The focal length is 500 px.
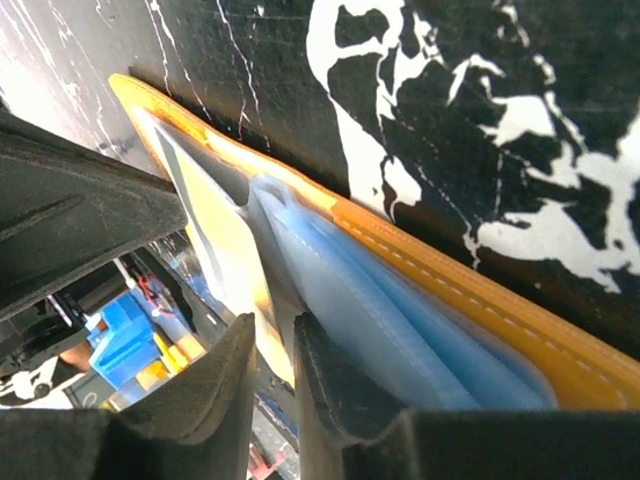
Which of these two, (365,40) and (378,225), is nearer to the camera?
(365,40)

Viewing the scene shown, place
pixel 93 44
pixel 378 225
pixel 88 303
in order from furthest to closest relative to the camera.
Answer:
1. pixel 88 303
2. pixel 93 44
3. pixel 378 225

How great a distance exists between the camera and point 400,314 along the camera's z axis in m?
0.09

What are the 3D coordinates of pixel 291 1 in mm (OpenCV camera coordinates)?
(-4, -35, 75)

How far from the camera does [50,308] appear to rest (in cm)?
38.0

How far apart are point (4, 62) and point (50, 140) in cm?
26.6

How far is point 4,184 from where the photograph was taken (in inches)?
5.66

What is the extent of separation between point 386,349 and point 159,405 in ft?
0.13

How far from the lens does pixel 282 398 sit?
30.6cm

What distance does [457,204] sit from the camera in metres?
0.07

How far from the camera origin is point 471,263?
0.08m

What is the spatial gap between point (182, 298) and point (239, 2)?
31.9 cm

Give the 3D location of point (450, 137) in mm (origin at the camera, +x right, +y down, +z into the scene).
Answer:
(17, -13, 68)

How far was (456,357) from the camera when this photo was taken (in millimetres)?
80

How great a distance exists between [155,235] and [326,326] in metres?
0.09

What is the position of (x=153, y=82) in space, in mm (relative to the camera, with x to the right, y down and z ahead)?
(-47, -44, 139)

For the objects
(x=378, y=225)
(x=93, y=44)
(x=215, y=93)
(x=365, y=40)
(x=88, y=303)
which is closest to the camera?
(x=365, y=40)

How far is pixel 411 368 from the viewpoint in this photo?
83mm

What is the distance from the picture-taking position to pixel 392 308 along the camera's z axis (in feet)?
0.29

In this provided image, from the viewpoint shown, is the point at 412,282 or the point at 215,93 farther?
the point at 215,93

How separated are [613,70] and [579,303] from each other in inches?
1.27

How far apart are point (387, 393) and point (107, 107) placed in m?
0.17

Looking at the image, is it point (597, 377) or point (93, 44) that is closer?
point (597, 377)
